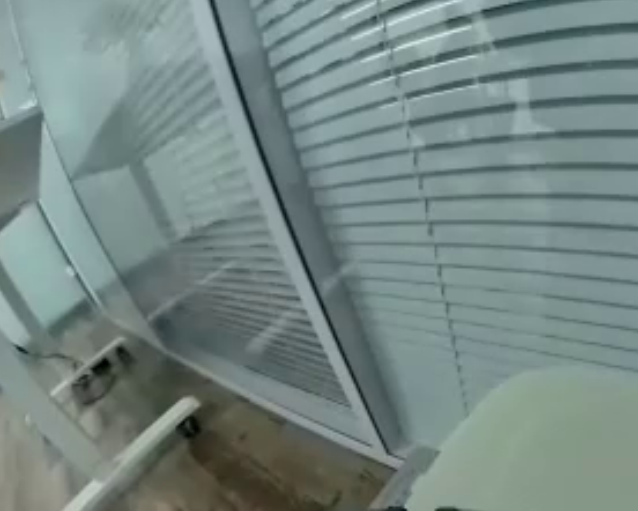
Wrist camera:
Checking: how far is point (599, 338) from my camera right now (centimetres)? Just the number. 22.1
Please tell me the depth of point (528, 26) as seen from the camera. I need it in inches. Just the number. 6.9
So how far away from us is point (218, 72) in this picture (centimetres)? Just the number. 35.2
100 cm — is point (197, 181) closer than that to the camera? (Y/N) Y.
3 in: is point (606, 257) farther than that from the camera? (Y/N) Y.
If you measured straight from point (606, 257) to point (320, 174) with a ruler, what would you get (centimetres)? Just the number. 27.6
